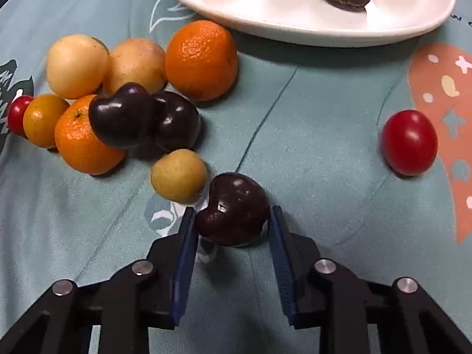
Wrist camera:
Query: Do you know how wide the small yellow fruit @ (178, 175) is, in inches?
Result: roughly 1.0 in
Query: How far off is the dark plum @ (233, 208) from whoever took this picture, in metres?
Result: roughly 0.113 m
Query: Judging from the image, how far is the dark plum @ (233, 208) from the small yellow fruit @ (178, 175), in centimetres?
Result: roughly 3.0 cm
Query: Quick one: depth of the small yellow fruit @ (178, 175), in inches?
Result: roughly 4.8 in
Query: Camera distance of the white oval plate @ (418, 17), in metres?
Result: roughly 0.154 m
